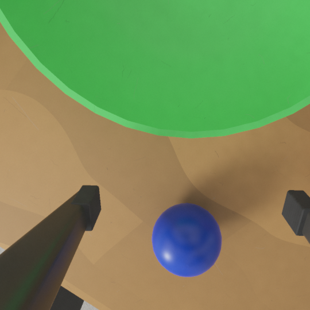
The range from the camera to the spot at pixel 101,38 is 119 mm.
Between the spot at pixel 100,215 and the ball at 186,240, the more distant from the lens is the spot at pixel 100,215.
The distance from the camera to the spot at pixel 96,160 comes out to 161 mm.
